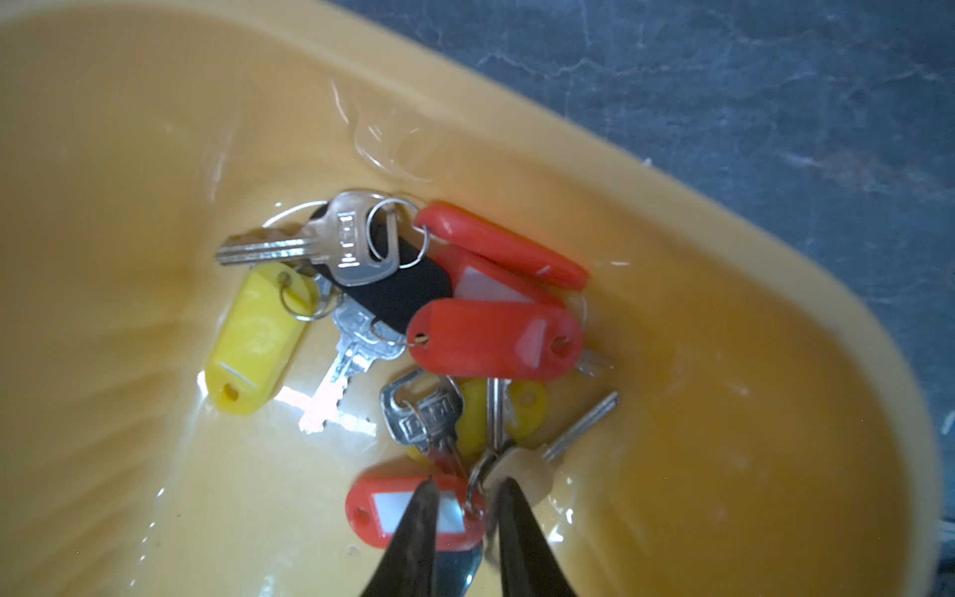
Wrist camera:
Query: In a frame centered on the yellow-tagged key at (260,332) with image x pointing right, is the x coordinate of the red-tagged key at (452,225) negative or positive?
Result: positive
Query: After the yellow-tagged key at (260,332) and the red-tagged key at (452,225) trade places, the yellow-tagged key at (260,332) ends up on which side of where it started in the image, left or right?
Result: right
Query: A caption banner slides in from one edge of the photo. From which edge, bottom or top, must it come to cover the yellow-tagged key at (260,332) before the red-tagged key at (452,225)?
Result: bottom
